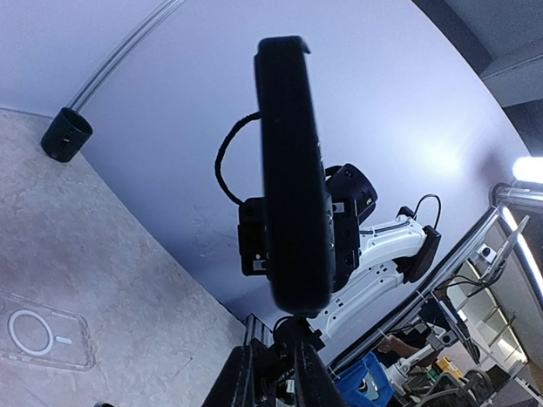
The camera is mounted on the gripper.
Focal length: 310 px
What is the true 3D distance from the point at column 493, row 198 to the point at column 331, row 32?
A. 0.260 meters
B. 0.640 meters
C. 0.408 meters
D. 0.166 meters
B.
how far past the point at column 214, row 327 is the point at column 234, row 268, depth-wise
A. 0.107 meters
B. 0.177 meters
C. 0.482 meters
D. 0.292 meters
B.
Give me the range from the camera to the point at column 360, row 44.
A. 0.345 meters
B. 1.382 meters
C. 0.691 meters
C.
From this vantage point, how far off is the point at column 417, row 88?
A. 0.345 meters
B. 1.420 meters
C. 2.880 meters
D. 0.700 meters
D.
